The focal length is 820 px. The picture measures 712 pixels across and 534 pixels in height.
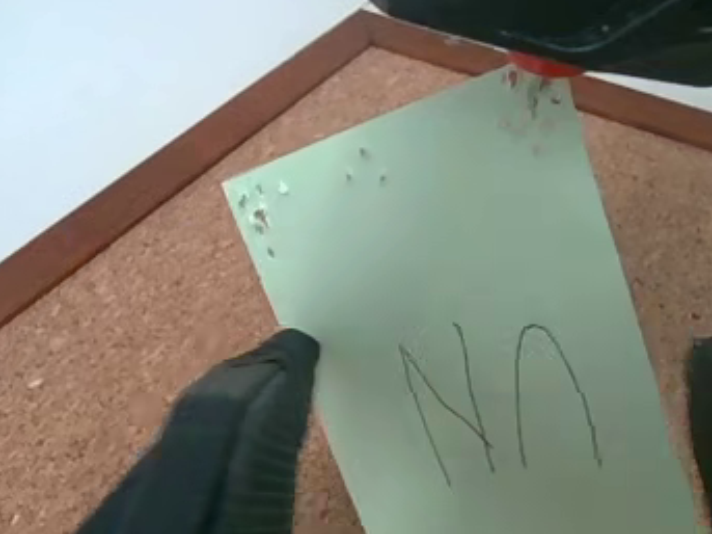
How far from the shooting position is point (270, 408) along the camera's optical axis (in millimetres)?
84

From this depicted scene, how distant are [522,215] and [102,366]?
13.2 centimetres

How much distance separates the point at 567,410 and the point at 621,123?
0.175 meters

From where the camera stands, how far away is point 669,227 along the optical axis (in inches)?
8.69

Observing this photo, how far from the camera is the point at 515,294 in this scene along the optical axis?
0.100 meters

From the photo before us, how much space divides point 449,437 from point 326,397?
21mm

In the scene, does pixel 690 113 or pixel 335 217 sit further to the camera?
pixel 690 113

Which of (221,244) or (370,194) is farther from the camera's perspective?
(221,244)

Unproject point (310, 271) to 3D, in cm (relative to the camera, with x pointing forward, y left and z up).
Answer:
(11.1, 0.6, -0.1)

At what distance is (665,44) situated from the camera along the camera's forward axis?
2.89 inches

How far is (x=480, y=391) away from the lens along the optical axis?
0.112 meters

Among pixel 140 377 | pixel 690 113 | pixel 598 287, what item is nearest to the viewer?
pixel 598 287

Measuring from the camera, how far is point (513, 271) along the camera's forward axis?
99 mm

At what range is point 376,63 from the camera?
0.971ft

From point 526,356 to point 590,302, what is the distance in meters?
0.011

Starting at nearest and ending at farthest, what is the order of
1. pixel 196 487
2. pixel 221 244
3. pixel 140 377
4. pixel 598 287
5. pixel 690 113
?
1. pixel 196 487
2. pixel 598 287
3. pixel 140 377
4. pixel 221 244
5. pixel 690 113

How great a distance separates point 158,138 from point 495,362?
0.686 ft

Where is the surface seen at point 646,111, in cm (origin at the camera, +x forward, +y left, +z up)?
(25.9, -9.4, 5.0)

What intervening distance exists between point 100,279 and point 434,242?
0.465 feet

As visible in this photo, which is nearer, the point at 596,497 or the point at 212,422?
the point at 212,422

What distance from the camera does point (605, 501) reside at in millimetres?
111

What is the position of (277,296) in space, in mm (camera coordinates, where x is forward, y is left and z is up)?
(119, 11, -4)

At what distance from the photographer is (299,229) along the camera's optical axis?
10.9 centimetres
